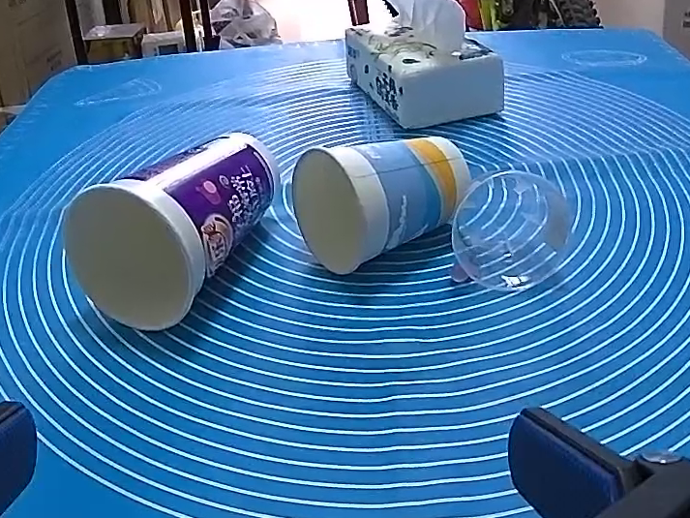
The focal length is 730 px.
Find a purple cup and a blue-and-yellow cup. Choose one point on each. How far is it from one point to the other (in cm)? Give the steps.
Purple cup: at (170, 231), depth ≈ 34.2 cm
Blue-and-yellow cup: at (378, 202), depth ≈ 36.8 cm
Gap in the image plane ≈ 10.4 cm
Depth gap = 36.8 - 34.2 = 2.6 cm
Total distance = sqrt(gap in the image plane^2 + depth gap^2) = sqrt(10.4^2 + 2.6^2) = 10.7 cm
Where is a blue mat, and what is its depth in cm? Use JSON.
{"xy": [374, 381], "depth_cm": 32.7}
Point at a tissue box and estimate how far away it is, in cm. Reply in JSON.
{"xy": [422, 72], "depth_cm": 52.8}
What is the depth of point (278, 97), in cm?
64.2
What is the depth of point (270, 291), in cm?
39.5
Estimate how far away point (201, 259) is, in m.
0.36
